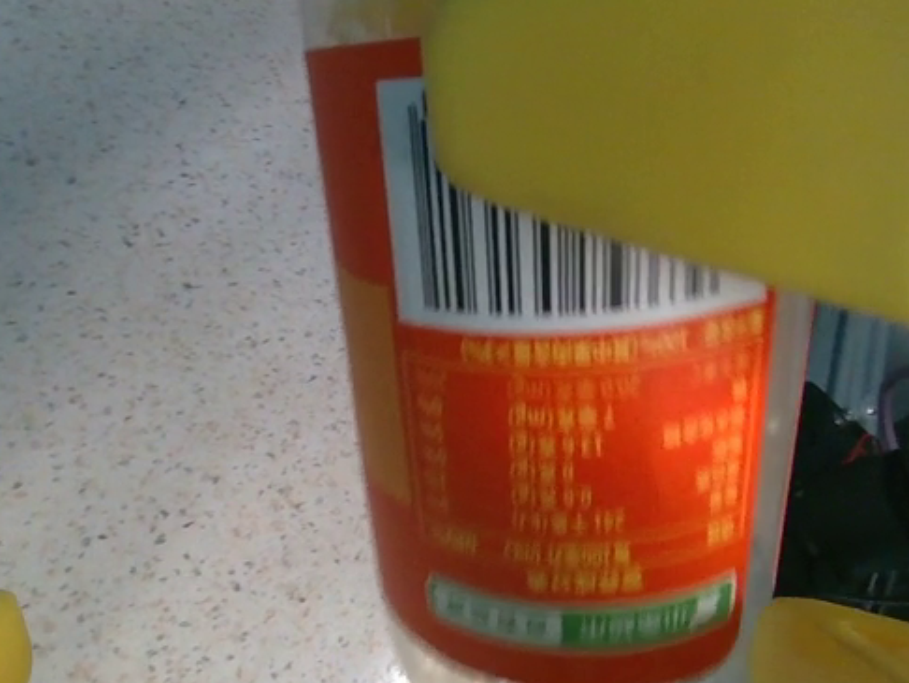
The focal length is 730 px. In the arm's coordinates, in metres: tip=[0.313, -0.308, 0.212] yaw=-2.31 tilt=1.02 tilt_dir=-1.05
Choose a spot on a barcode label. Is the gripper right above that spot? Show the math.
Barcode label: at (481, 264)
Where the gripper would land: (385, 633)
Offset right in the picture ≈ -0.011 m, after correcting for the viewing angle (in raw pixels, the point is right of the landing spot)
Offset up in the picture ≈ 0.027 m
Picture right, in the arm's axes = (cos(yaw), sin(yaw)) = (cos(-2.31), sin(-2.31)) = (-0.674, -0.739)
Picture up, in the arm's axes = (-sin(yaw), cos(yaw)) = (0.739, -0.674)
Move = offset right * picture right + offset up * picture up = -0.011 * (-0.674, -0.739) + 0.027 * (0.739, -0.674) = (0.027, -0.010) m
New position = tip + move = (0.313, -0.308) + (0.027, -0.010) = (0.340, -0.318) m
Distance to move = sqrt(0.027^2 + (-0.010)^2) = 0.029 m
Lined up (within 0.02 m)? 0.029 >= 0.02, so no
